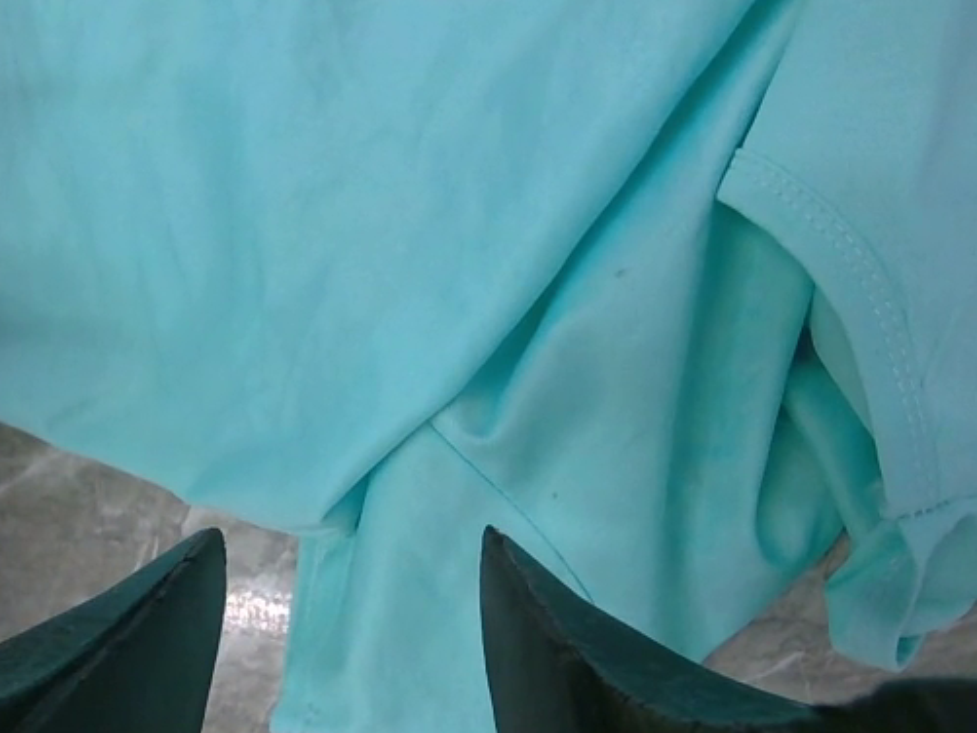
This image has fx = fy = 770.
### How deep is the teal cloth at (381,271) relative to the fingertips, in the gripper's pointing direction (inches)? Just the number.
5.7

